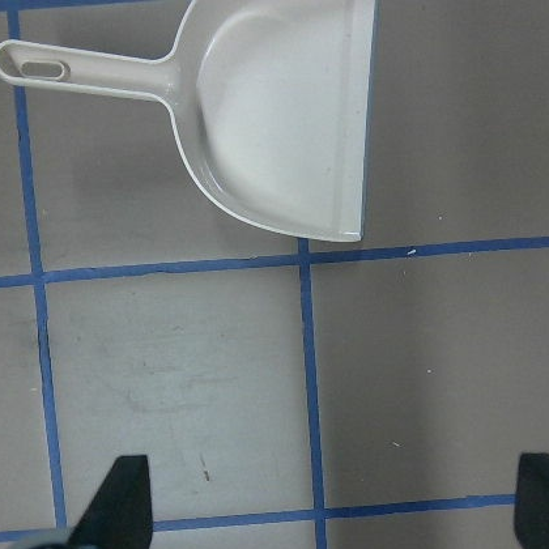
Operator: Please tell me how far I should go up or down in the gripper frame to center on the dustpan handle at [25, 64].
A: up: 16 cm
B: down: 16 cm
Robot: A
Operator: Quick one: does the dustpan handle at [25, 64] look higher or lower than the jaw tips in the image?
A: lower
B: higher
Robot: B
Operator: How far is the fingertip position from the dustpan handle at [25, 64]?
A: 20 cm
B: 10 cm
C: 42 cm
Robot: C
